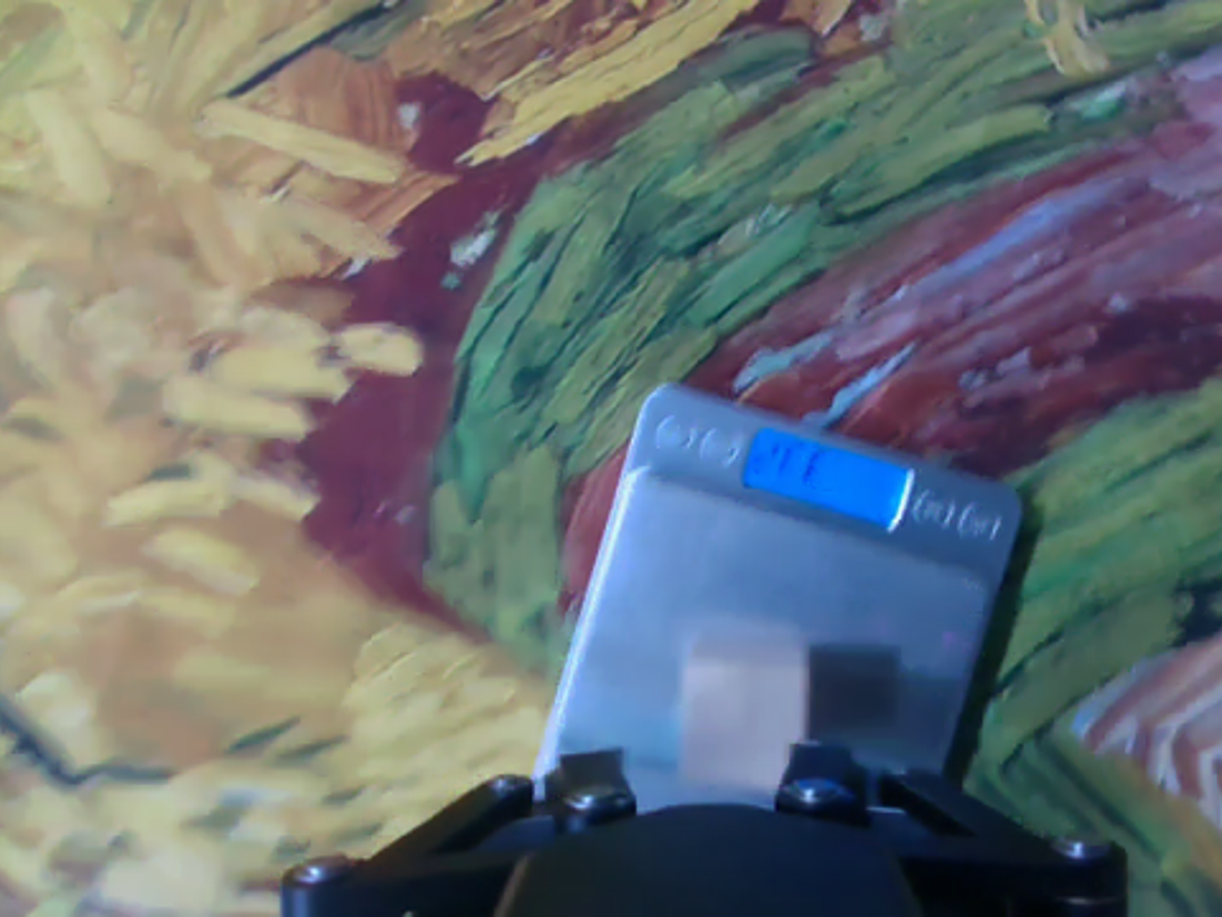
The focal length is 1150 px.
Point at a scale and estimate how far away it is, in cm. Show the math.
Location: (795, 538)
Edges: (594, 578), (965, 690)
Size in the image = sqrt((965 - 594)**2 + (690 - 578)**2) = 388 px
Actual size ~ 10.3 cm
Depth = focal length * actual size / size in the image = 1150 * 10.3 / 388 = 30.5 cm
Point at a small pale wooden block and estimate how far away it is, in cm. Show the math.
Location: (744, 704)
Edges: (739, 785), (748, 640)
Size in the image = sqrt((748 - 739)**2 + (785 - 640)**2) = 145 px
Actual size ~ 3.6 cm
Depth = focal length * actual size / size in the image = 1150 * 3.6 / 145 = 28.6 cm
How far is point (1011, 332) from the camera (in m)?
0.31
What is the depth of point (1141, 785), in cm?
31.7
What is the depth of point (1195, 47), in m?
0.31
